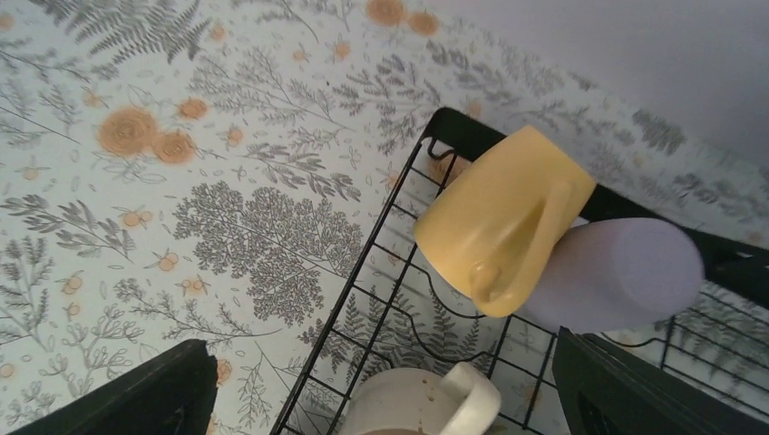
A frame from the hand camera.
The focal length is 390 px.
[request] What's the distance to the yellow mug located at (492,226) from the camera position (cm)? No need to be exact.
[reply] 23
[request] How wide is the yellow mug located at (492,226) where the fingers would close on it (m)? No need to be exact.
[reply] 0.10
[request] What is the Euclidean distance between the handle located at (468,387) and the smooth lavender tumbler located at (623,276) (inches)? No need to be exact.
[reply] 4
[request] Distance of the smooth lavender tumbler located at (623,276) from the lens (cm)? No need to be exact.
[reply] 21
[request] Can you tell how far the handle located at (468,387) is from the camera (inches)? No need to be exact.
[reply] 9
